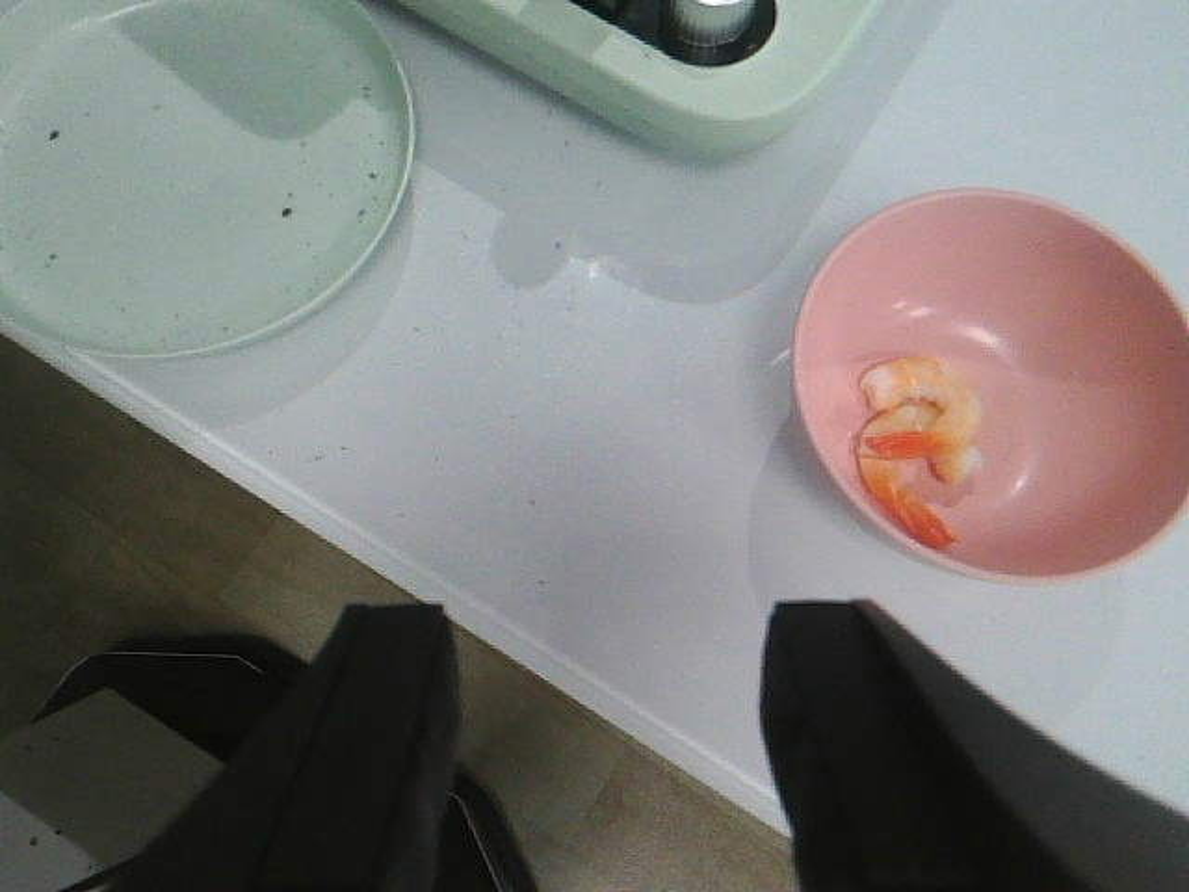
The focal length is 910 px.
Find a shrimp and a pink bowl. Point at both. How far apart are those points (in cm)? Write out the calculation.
Shrimp: pixel (913, 441), depth: about 32.8 cm
Pink bowl: pixel (1115, 298), depth: about 31.8 cm
Gap in the image plane: about 8.2 cm
Depth gap = 32.8 - 31.8 = 1.0 cm
Distance = sqrt(gap in the image plane^2 + depth gap^2) = sqrt(8.2^2 + 1.0^2) = 8.3 cm
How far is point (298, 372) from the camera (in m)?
0.348
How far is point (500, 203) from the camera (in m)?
0.374
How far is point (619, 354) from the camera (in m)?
0.356
